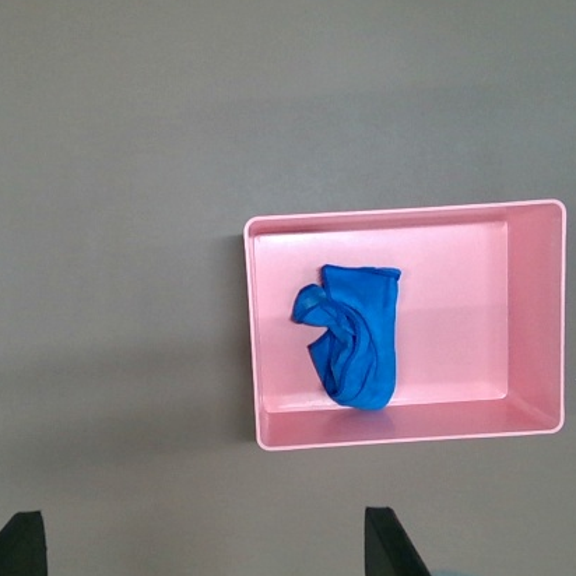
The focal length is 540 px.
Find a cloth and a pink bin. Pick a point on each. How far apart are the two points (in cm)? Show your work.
Cloth: at (358, 353), depth ≈ 62.2 cm
Pink bin: at (540, 320), depth ≈ 58.5 cm
Offset across the image ≈ 19.4 cm
Depth offset = 62.2 − 58.5 = 3.7 cm
Total distance = √(offset across the image² + depth offset²) = √(19.4² + 3.7²) = 19.7 cm
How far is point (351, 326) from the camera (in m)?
0.617
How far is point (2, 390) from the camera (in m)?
0.663
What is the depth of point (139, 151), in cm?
62.5
